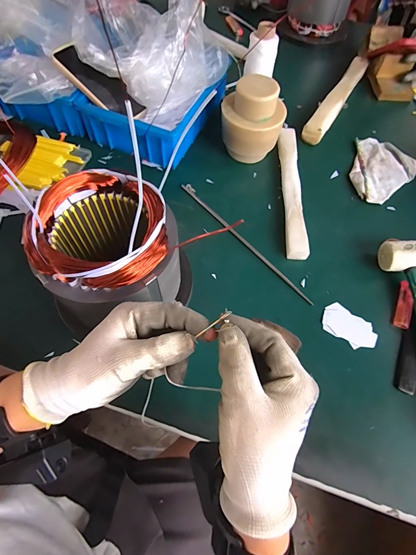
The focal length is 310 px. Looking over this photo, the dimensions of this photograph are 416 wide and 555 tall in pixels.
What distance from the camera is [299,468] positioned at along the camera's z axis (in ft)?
1.192

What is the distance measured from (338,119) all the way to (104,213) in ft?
1.920

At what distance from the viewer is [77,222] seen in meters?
0.355

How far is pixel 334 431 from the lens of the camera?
38.6 centimetres

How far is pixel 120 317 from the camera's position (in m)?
0.255

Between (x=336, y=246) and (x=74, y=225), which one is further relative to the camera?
(x=336, y=246)

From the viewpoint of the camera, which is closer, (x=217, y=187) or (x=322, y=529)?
(x=217, y=187)

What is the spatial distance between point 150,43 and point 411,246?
544 mm

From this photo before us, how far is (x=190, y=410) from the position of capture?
38.4 cm

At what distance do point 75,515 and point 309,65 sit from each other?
3.783 feet

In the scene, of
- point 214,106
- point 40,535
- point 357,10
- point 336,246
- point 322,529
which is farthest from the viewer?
point 357,10

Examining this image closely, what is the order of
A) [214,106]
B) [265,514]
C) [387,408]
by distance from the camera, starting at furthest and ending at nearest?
1. [214,106]
2. [387,408]
3. [265,514]

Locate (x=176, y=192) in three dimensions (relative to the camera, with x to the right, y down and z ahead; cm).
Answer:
(-5.6, -15.3, 55.1)

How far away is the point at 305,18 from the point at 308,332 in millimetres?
861

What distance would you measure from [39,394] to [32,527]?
13.4cm

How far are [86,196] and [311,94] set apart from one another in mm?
866

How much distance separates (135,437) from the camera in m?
1.016

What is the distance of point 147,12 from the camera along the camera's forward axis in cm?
57.2

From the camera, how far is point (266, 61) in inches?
22.33

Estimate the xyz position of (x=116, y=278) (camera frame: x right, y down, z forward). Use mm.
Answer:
(-86, 1, 285)

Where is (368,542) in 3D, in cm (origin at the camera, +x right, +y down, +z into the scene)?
(46.9, 77.6, 89.7)

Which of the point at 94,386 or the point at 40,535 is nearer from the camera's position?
the point at 94,386

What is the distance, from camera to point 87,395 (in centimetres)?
24.5
